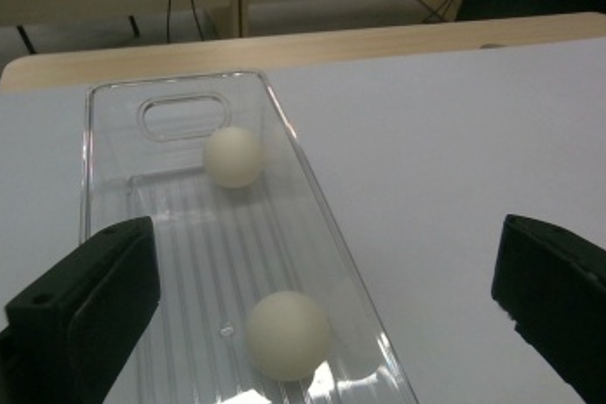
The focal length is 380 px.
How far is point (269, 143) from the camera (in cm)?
29.4
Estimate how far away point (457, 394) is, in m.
0.190
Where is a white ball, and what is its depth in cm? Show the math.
Pixel: (232, 152)
Edge pixels: (202, 157), (262, 157)
Apparent span = 262 - 202 = 60 px
Real span ≈ 3.8 cm
Depth = focal length * real span / apparent span = 380 * 3.8 / 60 = 24.1 cm
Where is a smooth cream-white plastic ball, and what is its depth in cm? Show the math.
Pixel: (288, 328)
Edge pixels: (288, 291), (288, 380)
Apparent span = 380 - 291 = 89 px
Real span ≈ 3.9 cm
Depth = focal length * real span / apparent span = 380 * 3.9 / 89 = 16.7 cm
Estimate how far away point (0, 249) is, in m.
0.226
